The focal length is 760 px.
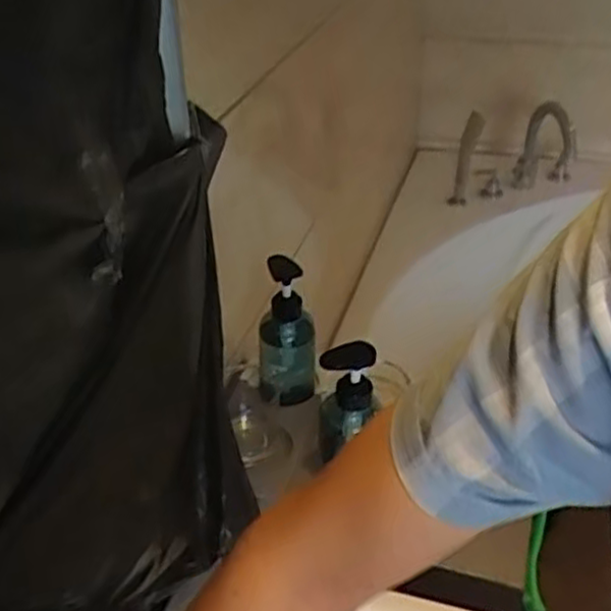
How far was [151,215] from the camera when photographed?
0.556 m

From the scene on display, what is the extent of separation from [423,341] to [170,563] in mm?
1266

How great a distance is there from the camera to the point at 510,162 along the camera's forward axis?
204.3 centimetres

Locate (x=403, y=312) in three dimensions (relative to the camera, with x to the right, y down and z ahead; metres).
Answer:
(0.227, 0.016, 1.766)

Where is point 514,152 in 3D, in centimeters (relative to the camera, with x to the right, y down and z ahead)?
(55.6, -40.6, 205.6)

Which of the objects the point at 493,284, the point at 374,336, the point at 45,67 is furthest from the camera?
the point at 493,284

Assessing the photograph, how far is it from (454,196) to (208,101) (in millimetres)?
1269

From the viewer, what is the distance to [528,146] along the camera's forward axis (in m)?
2.037

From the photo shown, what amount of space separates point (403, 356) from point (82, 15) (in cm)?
146.8

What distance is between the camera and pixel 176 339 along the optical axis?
2.020 feet

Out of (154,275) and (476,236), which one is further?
(476,236)

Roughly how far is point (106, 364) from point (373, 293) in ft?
4.236

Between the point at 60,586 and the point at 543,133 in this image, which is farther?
the point at 543,133

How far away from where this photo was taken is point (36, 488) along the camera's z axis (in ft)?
1.366

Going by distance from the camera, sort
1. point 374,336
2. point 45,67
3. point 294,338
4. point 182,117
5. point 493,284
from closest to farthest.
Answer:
point 45,67, point 182,117, point 294,338, point 374,336, point 493,284

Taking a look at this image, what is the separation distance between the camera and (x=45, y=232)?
0.395 metres

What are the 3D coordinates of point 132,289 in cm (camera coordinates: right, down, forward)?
(-12.2, -1.1, 53.6)

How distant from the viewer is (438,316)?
1.833 metres

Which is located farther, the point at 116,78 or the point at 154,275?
the point at 154,275

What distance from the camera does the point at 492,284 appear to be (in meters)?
1.935

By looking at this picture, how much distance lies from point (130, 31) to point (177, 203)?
0.158 m

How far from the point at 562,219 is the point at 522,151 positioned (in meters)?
0.209

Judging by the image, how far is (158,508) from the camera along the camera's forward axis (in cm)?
54.2
